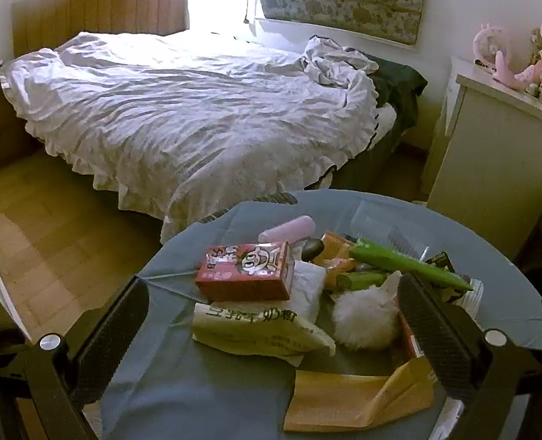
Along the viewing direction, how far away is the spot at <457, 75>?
~0.63 m
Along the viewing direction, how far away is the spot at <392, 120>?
~1.29 m
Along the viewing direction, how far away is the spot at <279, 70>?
~1.59 m
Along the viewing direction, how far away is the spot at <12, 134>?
~1.27 m
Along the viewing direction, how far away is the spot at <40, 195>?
~1.21 m
